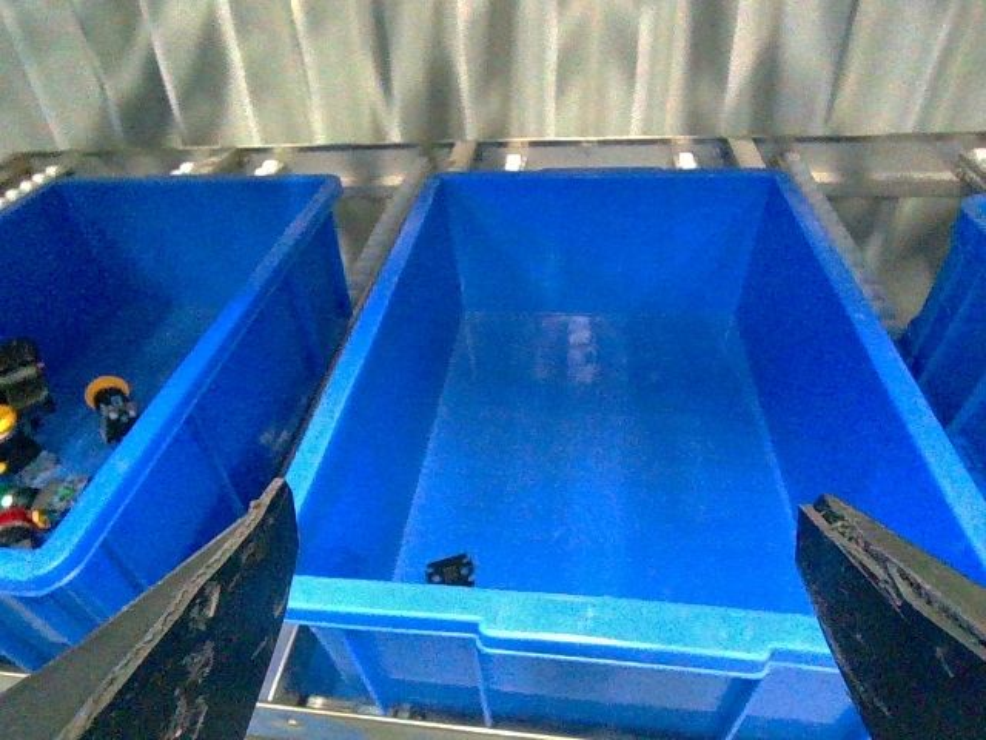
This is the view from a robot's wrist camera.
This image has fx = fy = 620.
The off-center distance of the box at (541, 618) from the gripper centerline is 12 mm to the right.
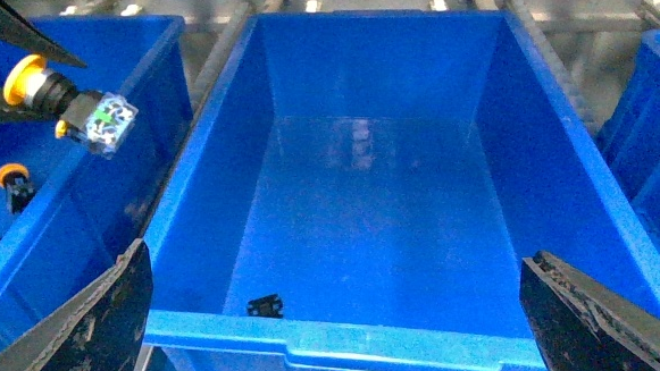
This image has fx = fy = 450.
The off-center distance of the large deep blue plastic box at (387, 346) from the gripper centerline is 44 mm to the right.
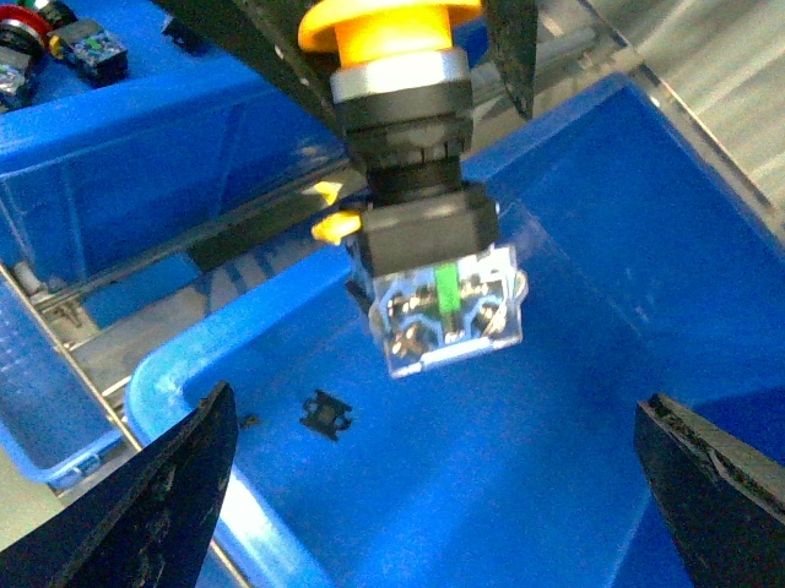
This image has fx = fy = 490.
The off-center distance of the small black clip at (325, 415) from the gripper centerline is 58 mm to the left.
